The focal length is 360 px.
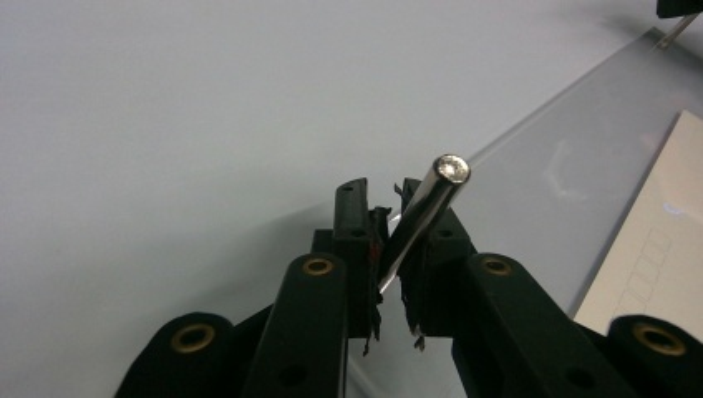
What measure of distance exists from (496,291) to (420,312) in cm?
2.1

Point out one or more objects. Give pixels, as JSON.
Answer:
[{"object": "shiny metal rod", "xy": [423, 213]}]

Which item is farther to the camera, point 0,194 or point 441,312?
point 0,194

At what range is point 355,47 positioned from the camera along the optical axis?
0.19m

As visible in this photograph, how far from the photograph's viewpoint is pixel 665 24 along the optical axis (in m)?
0.30

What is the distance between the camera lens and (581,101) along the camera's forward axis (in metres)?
0.20

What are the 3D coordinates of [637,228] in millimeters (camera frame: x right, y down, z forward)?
(125, 12, 155)

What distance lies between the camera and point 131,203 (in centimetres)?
11.7

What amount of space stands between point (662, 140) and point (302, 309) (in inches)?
9.20

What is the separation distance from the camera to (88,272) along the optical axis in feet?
0.33

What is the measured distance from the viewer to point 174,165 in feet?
0.42

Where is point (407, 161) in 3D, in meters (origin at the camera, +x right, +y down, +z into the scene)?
(0.023, -0.016, 0.151)

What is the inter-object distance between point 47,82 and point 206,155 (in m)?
0.07

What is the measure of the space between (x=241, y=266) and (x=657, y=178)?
200mm

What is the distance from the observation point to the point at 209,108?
0.481 ft

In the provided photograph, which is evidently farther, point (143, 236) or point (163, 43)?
point (163, 43)

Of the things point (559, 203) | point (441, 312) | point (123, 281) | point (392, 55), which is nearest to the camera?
point (441, 312)

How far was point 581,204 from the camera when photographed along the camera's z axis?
15.7 centimetres
